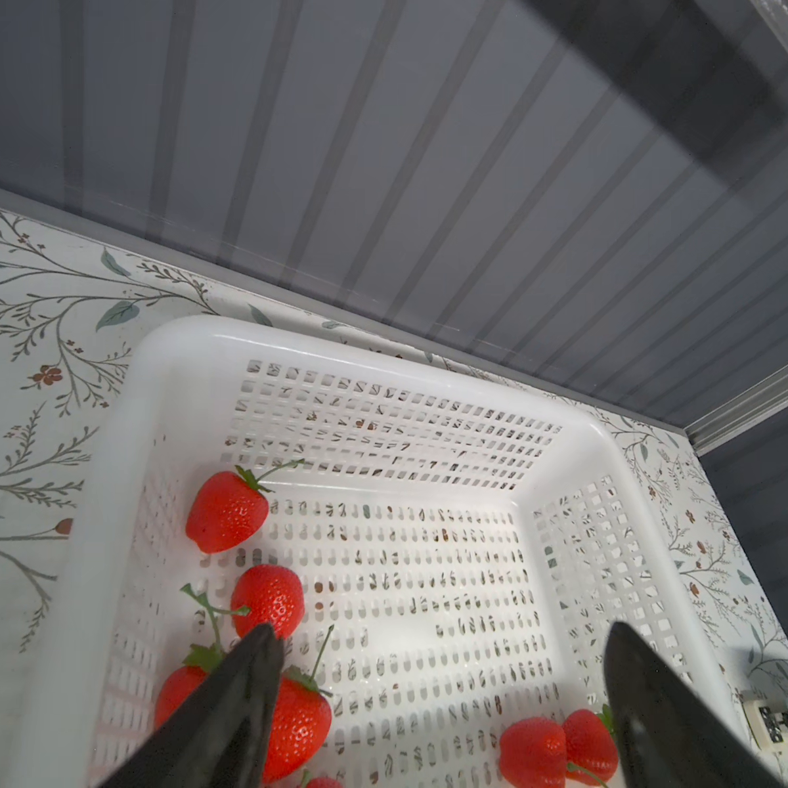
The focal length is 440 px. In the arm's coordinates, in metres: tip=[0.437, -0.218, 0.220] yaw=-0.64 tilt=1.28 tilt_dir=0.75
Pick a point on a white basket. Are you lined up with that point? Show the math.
White basket: at (190, 342)
Spot straight below the gripper: (230, 758)
Offset right in the image ≈ -0.084 m
Offset up in the image ≈ 0.138 m
Image right, in the arm's axes = (cos(yaw), sin(yaw)) = (cos(-0.64), sin(-0.64)) = (0.802, -0.597)
Image up, in the arm's axes = (-sin(yaw), cos(yaw)) = (0.597, 0.802)
Move = offset right × image right + offset up × image up = -0.084 × (0.802, -0.597) + 0.138 × (0.597, 0.802) = (0.015, 0.161) m
Goal = tip + move = (0.437, -0.218) + (0.015, 0.161) = (0.452, -0.057) m
Length of the move = √(0.015² + 0.161²) = 0.162 m
Lined up (within 0.02 m)? 0.162 ≥ 0.02, so no
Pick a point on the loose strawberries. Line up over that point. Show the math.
Loose strawberries: at (268, 600)
Spot straight below the gripper: (230, 758)
Offset right in the image ≈ -0.007 m (as if seen from straight overhead; perspective puts the point's pixel right of the landing spot)
Offset up in the image ≈ 0.058 m
Image right, in the arm's axes = (cos(yaw), sin(yaw)) = (cos(-0.64), sin(-0.64)) = (0.802, -0.597)
Image up, in the arm's axes = (-sin(yaw), cos(yaw)) = (0.597, 0.802)
Move = offset right × image right + offset up × image up = -0.007 × (0.802, -0.597) + 0.058 × (0.597, 0.802) = (0.029, 0.051) m
Goal = tip + move = (0.437, -0.218) + (0.029, 0.051) = (0.466, -0.167) m
Length of the move = √(0.029² + 0.051²) = 0.059 m
Lined up before moving (within 0.02 m)? 0.059 ≥ 0.02, so no
